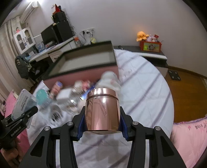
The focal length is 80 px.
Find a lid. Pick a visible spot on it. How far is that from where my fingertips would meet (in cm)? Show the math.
Where the fingertips would meet: at (102, 110), depth ~ 12.9 cm
Lid: at (102, 92), depth ~ 10.0 cm
Forward = object depth - fingertip depth = 10.0 - 12.9 = -2.9 cm
Right of the fingertips ~ -0.1 cm
Down from the fingertips ~ -3.2 cm
Distance = sqrt(forward**2 + right**2 + down**2) = sqrt((-2.9)**2 + (-0.1)**2 + (-3.2)**2) = 4.3 cm
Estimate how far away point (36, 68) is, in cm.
131.7
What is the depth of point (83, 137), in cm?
14.3
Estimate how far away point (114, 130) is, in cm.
7.6
